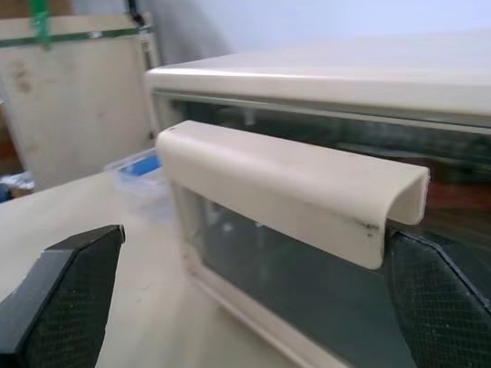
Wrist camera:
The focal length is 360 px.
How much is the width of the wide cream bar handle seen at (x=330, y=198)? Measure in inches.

About 1.4 in.

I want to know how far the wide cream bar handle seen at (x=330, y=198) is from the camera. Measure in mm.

Looks like 101 mm.

